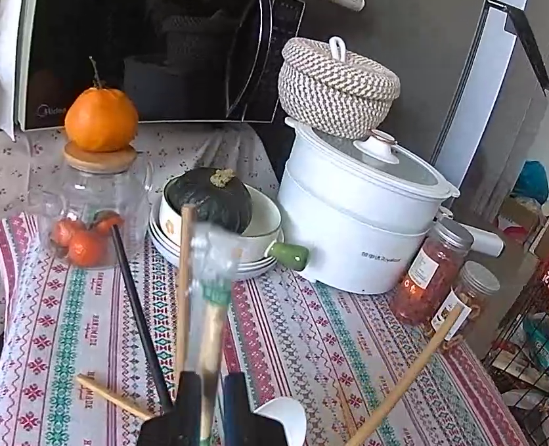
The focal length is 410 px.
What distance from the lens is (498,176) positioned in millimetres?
976

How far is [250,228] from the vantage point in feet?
1.620

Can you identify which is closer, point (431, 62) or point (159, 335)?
point (159, 335)

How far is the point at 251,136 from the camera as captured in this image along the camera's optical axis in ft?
2.570

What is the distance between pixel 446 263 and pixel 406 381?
14.28 inches

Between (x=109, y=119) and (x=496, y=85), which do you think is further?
(x=496, y=85)

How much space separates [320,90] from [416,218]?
0.199 metres

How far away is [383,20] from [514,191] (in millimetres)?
2192

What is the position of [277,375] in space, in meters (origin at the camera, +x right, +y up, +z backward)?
(0.005, -0.150, -0.382)

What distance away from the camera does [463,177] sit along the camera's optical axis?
2.259 feet

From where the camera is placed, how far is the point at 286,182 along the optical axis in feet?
1.806

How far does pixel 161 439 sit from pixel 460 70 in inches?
29.97

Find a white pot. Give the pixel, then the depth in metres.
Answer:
(363,197), 0.469 metres

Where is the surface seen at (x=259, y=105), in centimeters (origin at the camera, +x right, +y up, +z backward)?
(-2.2, 20.9, -69.7)

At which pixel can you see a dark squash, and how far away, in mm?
(212, 197), 452 mm

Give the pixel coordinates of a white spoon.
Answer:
(284,422)

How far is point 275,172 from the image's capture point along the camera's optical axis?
0.842 metres

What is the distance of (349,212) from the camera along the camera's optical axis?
18.99 inches

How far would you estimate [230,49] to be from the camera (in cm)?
60.1

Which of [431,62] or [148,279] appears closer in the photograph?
[148,279]
